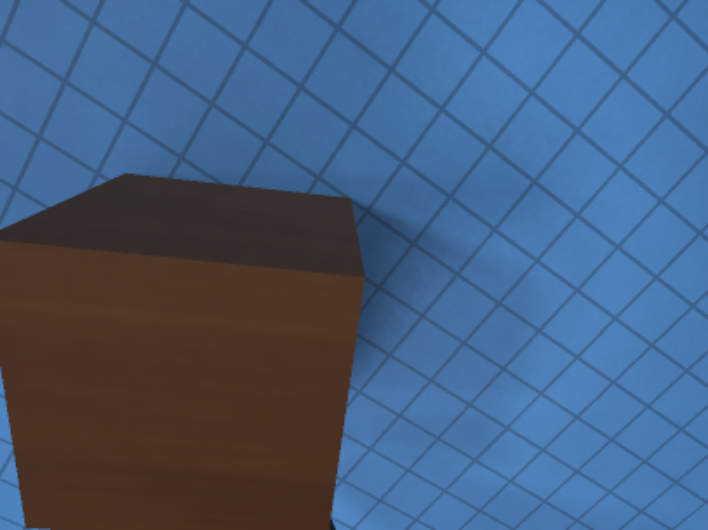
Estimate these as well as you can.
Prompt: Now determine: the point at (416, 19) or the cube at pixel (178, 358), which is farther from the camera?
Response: the point at (416, 19)

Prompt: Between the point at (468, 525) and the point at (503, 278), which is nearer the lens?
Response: the point at (503, 278)

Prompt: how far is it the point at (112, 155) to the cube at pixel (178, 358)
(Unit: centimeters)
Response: around 4.9 cm

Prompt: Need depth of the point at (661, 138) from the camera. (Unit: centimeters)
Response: around 9.3 cm

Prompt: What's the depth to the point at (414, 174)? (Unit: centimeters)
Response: around 9.3 cm

